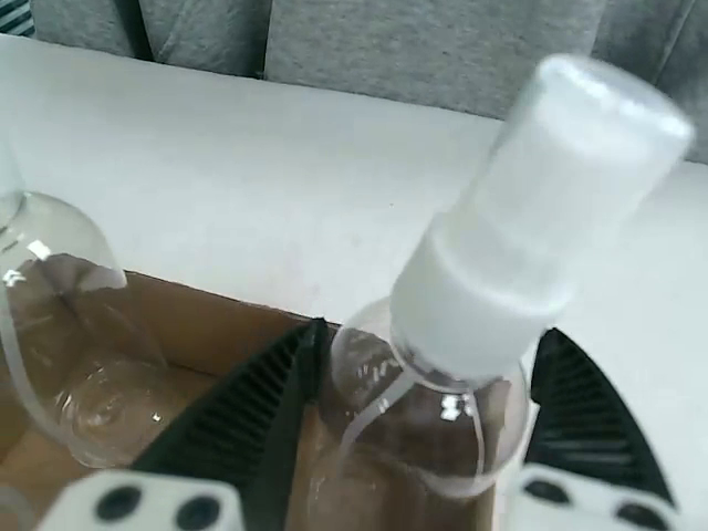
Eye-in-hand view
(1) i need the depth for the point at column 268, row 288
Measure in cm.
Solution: 23.9
